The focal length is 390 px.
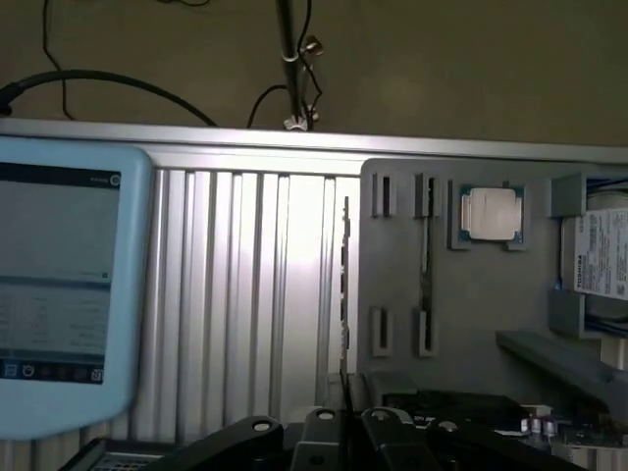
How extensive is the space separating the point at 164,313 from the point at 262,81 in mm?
1035

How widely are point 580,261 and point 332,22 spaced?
45.65 inches

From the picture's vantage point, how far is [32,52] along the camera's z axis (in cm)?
119.4

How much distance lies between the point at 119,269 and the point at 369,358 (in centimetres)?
21.1

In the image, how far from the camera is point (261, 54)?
120.3 centimetres

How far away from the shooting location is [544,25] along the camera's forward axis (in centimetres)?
122.5

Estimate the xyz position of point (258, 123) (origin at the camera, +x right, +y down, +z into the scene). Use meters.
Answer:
(-0.169, -0.361, 1.192)

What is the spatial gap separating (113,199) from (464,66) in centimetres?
122.9

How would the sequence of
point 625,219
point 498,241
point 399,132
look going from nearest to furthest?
point 625,219
point 498,241
point 399,132

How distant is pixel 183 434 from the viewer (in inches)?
12.82

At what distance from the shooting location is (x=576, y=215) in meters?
0.293

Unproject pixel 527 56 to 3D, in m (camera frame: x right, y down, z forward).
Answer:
(0.683, -0.586, 1.218)

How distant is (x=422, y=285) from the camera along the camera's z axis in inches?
12.59

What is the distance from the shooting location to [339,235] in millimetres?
331

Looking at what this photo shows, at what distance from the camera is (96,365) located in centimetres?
29.2

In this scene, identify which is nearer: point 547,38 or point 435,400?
point 435,400

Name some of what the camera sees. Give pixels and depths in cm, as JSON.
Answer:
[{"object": "blue-framed screen", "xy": [59, 293], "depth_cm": 29.3}, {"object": "labelled drive", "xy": [601, 256], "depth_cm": 27.2}, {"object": "processor chip", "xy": [491, 214], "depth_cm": 31.0}, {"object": "slatted metal table", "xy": [245, 293], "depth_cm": 33.0}, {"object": "ram", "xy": [343, 286], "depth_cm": 33.0}, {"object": "grey parts tray", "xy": [461, 293], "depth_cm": 32.2}]

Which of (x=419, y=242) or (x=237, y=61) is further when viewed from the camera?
(x=237, y=61)
